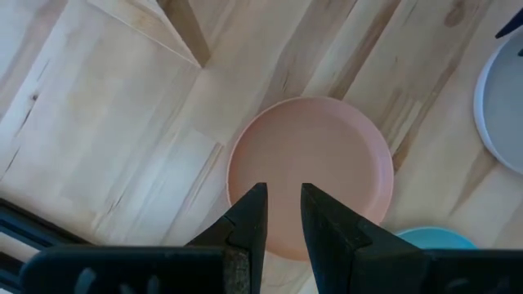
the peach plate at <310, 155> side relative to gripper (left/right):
Right
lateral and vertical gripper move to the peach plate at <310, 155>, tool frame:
4.5 cm right, 5.7 cm down
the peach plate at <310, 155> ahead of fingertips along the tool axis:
19.4 cm
